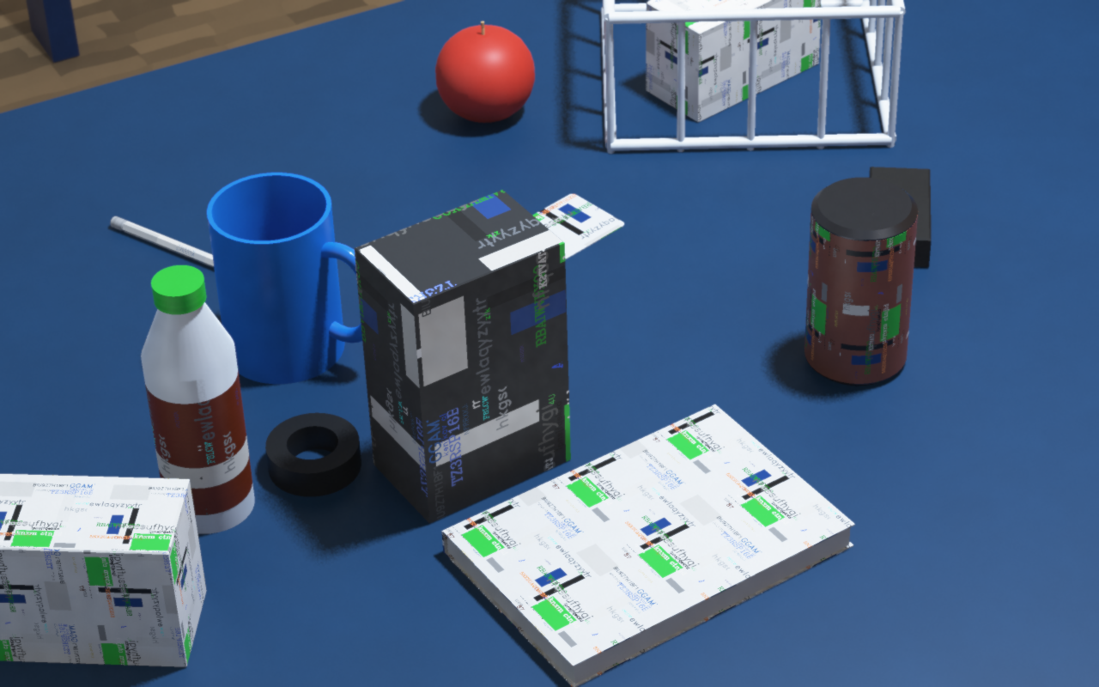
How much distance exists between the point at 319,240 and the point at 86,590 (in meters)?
0.30

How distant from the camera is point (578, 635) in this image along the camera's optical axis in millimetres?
1422

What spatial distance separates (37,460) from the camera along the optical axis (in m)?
1.58

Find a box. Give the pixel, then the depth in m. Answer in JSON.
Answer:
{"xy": [726, 53], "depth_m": 1.849}

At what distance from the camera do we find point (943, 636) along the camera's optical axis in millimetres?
1439

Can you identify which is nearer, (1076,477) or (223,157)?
(1076,477)

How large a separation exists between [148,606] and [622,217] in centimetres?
51.4

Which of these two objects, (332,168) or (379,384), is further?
(332,168)

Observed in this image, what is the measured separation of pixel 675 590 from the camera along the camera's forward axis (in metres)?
1.45

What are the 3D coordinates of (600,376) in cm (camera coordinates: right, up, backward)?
(3.3, -2.1, -163.3)

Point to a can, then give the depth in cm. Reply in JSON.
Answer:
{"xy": [859, 280], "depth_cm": 156.2}

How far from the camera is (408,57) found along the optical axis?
1.95 metres

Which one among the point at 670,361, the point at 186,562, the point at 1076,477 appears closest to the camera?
the point at 186,562

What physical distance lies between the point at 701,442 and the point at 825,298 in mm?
124

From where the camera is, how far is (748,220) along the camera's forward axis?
1766 mm

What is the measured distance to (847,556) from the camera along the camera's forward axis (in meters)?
1.49

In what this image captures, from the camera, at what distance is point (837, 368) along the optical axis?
5.280 ft

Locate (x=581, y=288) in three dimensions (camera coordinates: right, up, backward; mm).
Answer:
(22, 37, -1709)

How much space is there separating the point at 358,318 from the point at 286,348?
8.4cm
